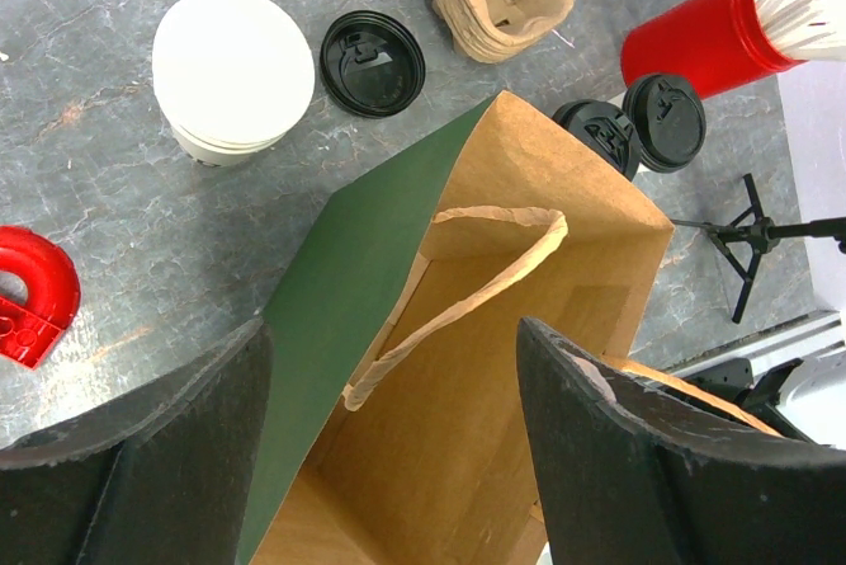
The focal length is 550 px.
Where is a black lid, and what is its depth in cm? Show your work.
Pixel: (369, 51)
Opposite edges: (372, 12), (372, 117)
Size in the image = 117 - 12 = 105 px
Real size ≈ 9.3 cm
Depth = focal length * real size / size in the image = 550 * 9.3 / 105 = 48.7 cm
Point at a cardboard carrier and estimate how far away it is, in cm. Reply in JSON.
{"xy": [400, 269], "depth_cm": 22.1}
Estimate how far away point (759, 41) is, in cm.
49.1
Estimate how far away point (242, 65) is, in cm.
30.7
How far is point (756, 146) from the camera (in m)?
0.710
